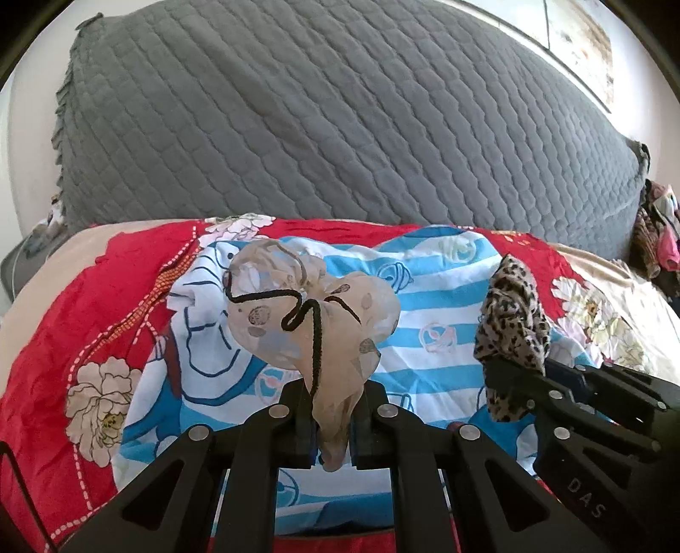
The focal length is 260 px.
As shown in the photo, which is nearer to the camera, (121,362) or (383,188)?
(121,362)

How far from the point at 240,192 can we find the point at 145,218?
0.196 m

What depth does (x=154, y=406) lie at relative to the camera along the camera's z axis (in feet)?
0.348

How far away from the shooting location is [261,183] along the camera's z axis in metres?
0.387

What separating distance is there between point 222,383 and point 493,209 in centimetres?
51.1

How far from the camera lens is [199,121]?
0.316 m

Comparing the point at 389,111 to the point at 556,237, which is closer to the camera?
the point at 389,111

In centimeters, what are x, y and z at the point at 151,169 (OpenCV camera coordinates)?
(-32.0, -20.9, 33.8)

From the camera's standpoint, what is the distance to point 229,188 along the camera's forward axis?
383 mm

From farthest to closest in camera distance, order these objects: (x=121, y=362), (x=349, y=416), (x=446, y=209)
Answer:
(x=446, y=209) → (x=121, y=362) → (x=349, y=416)

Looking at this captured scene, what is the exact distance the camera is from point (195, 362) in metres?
0.153

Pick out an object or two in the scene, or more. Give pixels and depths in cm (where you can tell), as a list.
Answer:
- blue-and-white striped cartoon cloth [446, 297]: 22.5 cm
- black cord [317, 343]
- red floral bedspread [55, 340]

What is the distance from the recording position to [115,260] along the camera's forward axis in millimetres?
241

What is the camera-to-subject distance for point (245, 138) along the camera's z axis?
13.59 inches

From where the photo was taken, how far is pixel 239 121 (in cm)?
32.8

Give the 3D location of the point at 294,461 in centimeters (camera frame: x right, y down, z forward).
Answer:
(-1.2, 4.9, 6.3)

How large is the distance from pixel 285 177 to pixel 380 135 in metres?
0.167

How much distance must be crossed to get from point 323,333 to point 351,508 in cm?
7.4
